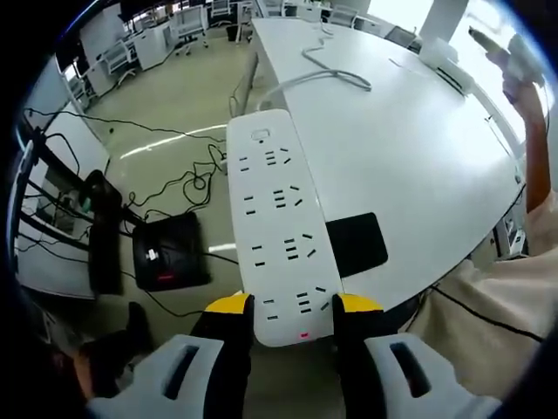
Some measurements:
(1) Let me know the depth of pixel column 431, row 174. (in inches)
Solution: approx. 8.0 inches
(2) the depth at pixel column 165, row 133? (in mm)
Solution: approx. 1105 millimetres
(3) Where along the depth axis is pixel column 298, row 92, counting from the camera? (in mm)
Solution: approx. 232 millimetres
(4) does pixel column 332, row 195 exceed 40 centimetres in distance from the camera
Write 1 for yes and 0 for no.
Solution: 0
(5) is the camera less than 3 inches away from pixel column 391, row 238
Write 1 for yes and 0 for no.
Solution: 0
